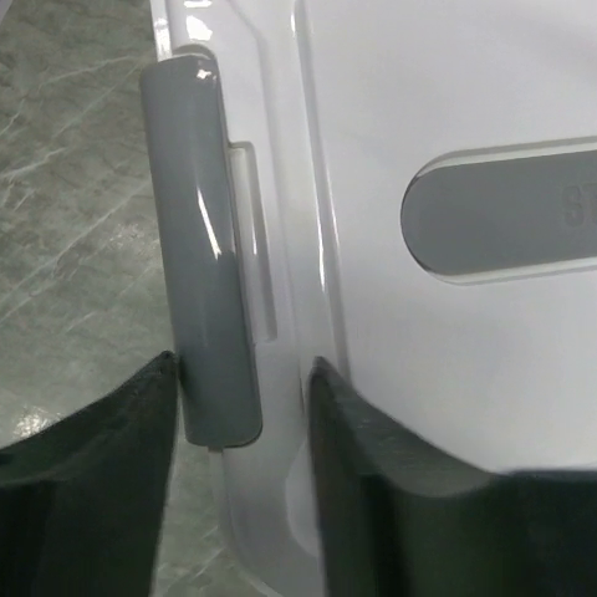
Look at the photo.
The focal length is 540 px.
Question: Estimate the grey latch near [180, 80]'s real width, not how big it looks in the image. In cm, please.
Answer: 1.9 cm.

Question: I need the length of the grey latch near [180, 80]. In cm, please.
Answer: 10.0 cm.

